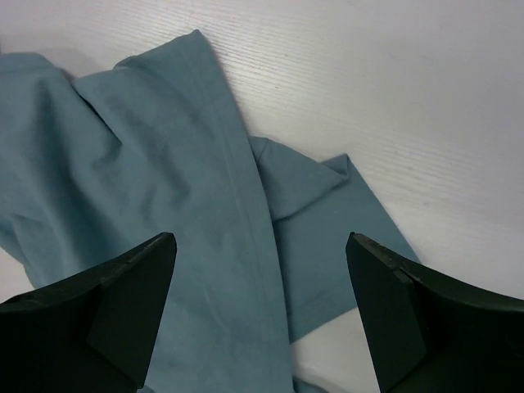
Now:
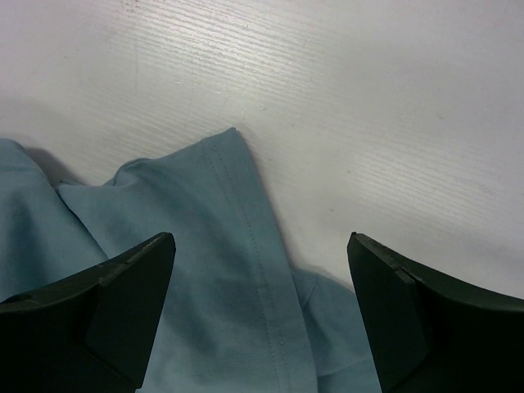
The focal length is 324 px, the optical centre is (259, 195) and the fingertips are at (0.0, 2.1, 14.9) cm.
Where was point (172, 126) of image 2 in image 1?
[146, 25]
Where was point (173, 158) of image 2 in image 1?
[154, 53]
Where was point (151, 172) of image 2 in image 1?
[138, 64]
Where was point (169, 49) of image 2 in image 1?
out of view
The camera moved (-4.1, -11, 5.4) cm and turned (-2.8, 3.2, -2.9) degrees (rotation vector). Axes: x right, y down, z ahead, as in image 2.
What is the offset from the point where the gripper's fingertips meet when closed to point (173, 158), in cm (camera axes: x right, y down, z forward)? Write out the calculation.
Match in image 1: (154, 53)
Lens distortion: small
Corrected for the turn = (154, 53) rotated by (2.8, -3.2, 2.9) degrees = (139, 25)
Shift in y = 25 - 158 = -133 px
Pixels from centre = 25 - 195 = -170 px
Depth = (focal length · move down - pixels from centre · move ahead) / shift = (324 · (-11) - (-170) · 5.4) / (-133) = (-3564 - (-918)) / (-133) = -2646 / (-133) = 19.9 cm
Right of the camera = (x - centre x) · depth / focal length = (173 - 259) · 19.9 / 324 = -5.3 cm
Down from the camera = (y - centre y) · depth / focal length = (158 - 195) · 19.9 / 324 = -2.3 cm
From the fingertips = (right, down, depth) - fingertips = (-5.3, -2.3, 19.9) - (0.0, 2.1, 14.9) = (-5.3, -4.4, 5.0) cm
If I closed now, would that point be between the fingertips? no
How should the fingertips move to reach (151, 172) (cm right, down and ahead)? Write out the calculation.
Match in image 1: (138, 64)
Lens distortion: small
Corrected for the turn = (138, 64) rotated by (2.8, -3.2, 2.9) degrees = (122, 35)
Shift in y = 35 - 172 = -137 px
Pixels from centre = 35 - 195 = -160 px
Depth = (focal length · move down - pixels from centre · move ahead) / shift = (324 · (-11) - (-160) · 5.4) / (-137) = (-3564 - (-864)) / (-137) = -2700 / (-137) = 19.7 cm
Right of the camera = (x - centre x) · depth / focal length = (151 - 259) · 19.7 / 324 = -6.6 cm
Down from the camera = (y - centre y) · depth / focal length = (172 - 195) · 19.7 / 324 = -1.4 cm
From the fingertips = (right, down, depth) - fingertips = (-6.6, -1.4, 19.7) - (0.0, 2.1, 14.9) = (-6.6, -3.5, 4.8) cm
If I closed now, would that point be between the fingertips? no
